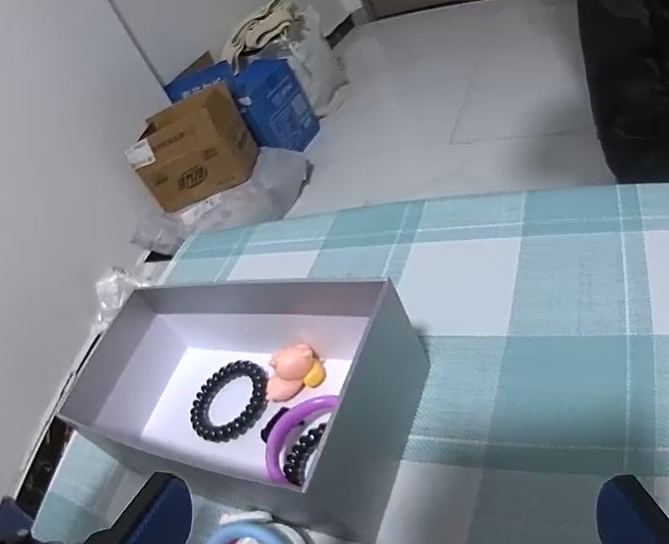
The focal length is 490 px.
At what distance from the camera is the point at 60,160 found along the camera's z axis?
1036mm

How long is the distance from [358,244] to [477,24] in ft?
6.112

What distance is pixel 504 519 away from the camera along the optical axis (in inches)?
6.54

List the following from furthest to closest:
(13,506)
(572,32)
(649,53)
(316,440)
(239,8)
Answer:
(239,8) > (572,32) > (13,506) > (649,53) > (316,440)

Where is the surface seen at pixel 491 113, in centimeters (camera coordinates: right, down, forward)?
(40.5, -43.4, 122.4)

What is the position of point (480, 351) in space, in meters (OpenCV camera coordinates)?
(0.071, 0.038, 0.230)

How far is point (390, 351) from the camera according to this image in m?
0.200

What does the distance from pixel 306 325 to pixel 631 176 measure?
1.212 ft

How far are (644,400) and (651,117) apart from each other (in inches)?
11.60

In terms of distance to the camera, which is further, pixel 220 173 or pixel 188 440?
pixel 220 173

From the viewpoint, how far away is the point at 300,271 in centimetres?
33.9

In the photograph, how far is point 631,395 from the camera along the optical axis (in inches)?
6.98

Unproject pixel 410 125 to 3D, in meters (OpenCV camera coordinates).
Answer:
(0.204, -0.415, 1.330)

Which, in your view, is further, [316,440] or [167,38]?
[167,38]

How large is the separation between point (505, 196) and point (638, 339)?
140 mm

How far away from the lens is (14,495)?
846 millimetres

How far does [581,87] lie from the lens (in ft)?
3.821

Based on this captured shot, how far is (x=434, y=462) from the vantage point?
199 millimetres

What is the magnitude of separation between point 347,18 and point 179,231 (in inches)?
67.88

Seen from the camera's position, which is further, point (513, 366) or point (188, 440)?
point (188, 440)

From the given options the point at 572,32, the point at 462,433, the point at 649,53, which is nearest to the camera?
the point at 462,433

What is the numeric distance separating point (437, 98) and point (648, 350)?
1.339 meters

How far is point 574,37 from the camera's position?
4.649ft
